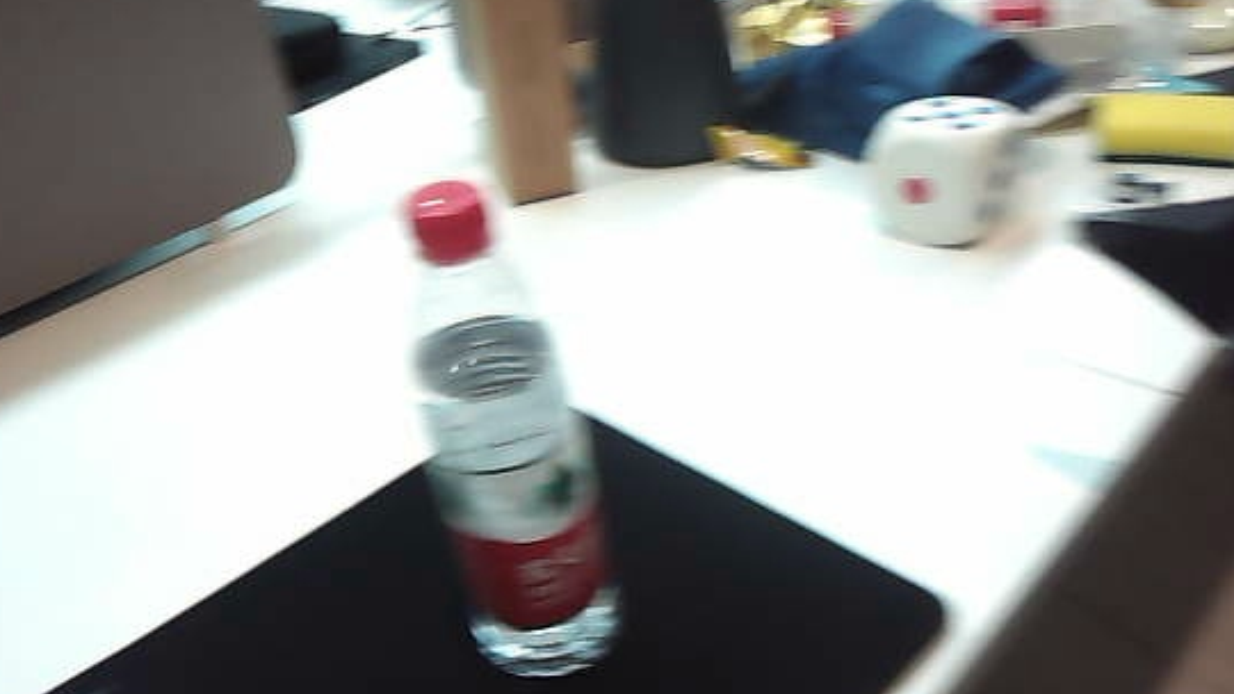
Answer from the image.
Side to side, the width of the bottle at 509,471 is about 59 millimetres.
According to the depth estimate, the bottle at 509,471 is 387 millimetres from the camera.
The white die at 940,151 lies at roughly 695 millimetres from the camera.
